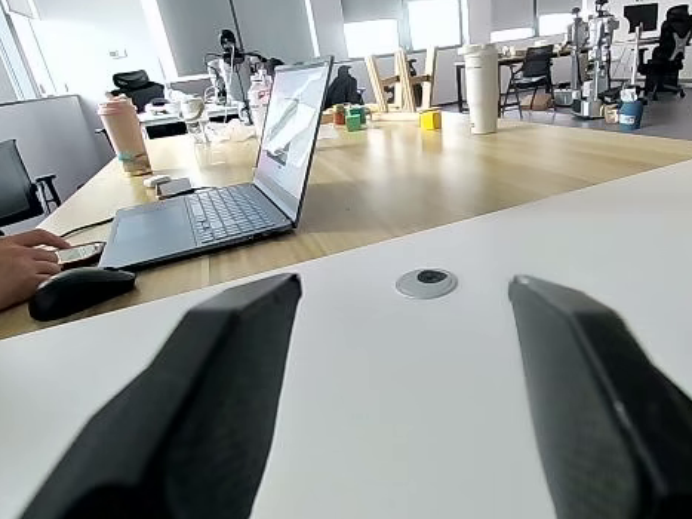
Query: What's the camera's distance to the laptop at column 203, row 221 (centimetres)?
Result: 61.5 centimetres
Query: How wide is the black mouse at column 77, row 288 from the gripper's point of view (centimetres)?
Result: 4.3 centimetres
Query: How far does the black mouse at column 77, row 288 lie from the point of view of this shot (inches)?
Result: 17.6 inches
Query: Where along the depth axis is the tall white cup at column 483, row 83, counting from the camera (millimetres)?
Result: 1071 millimetres
